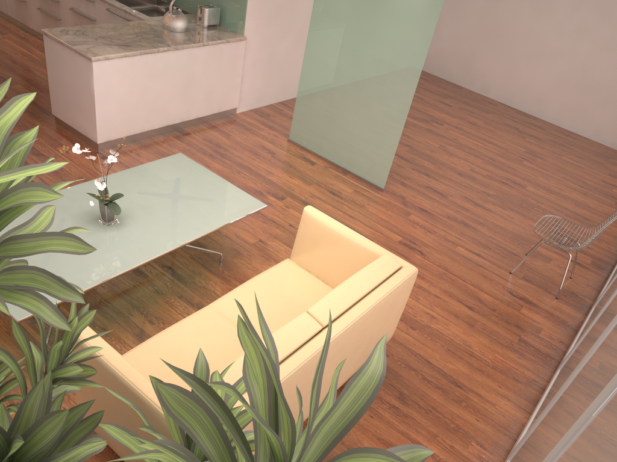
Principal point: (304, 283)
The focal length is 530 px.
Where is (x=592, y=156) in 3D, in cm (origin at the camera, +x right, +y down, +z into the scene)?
(414, -182, 764)

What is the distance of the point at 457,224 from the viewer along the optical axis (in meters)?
5.35

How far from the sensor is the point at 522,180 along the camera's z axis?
21.3 ft

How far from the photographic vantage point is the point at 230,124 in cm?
616

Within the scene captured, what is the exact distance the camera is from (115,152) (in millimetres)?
3111

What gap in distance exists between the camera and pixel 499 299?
4496 millimetres

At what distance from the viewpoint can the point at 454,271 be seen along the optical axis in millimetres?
4699

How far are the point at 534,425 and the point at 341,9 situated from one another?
13.5 ft

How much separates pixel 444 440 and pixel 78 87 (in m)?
4.33

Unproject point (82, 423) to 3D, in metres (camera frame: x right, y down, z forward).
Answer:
(-0.63, 0.40, 1.50)

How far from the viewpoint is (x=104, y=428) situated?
1.52 meters

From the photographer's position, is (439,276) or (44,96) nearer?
(439,276)

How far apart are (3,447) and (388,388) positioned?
2585 mm

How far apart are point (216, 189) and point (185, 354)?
5.03ft

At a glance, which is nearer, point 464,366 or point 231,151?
point 464,366

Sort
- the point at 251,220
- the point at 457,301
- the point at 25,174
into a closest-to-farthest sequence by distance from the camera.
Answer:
the point at 25,174, the point at 457,301, the point at 251,220

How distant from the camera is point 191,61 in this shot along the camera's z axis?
5.42 metres

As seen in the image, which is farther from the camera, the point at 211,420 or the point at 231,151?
the point at 231,151

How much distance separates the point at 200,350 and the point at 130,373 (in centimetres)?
86

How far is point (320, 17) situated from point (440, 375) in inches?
145

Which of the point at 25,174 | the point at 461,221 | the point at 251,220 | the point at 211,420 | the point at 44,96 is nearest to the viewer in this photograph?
the point at 211,420

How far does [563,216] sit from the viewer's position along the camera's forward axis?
19.5ft

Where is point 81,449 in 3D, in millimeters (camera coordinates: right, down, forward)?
(-566, 423, 1346)
